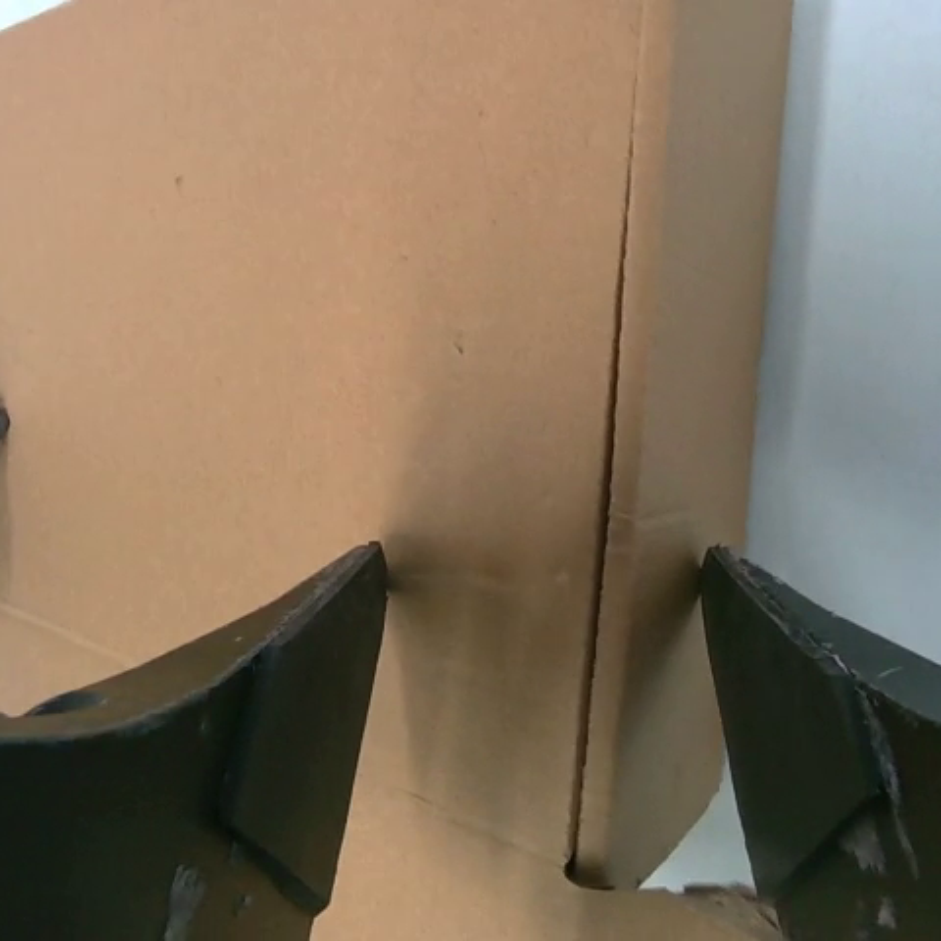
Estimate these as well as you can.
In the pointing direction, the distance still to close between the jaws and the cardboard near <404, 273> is 0.04 metres.
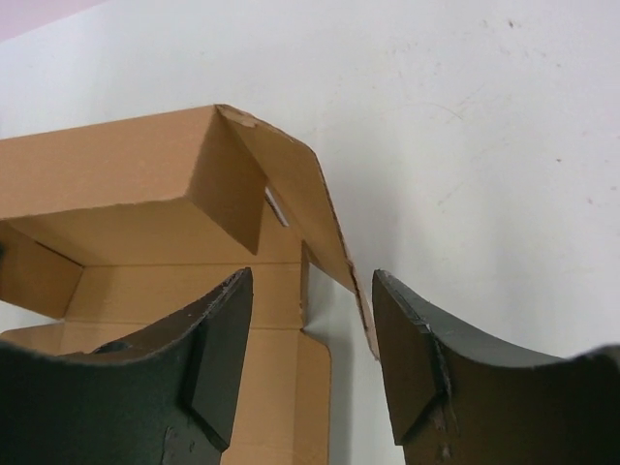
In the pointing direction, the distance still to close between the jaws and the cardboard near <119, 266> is 0.13 metres.
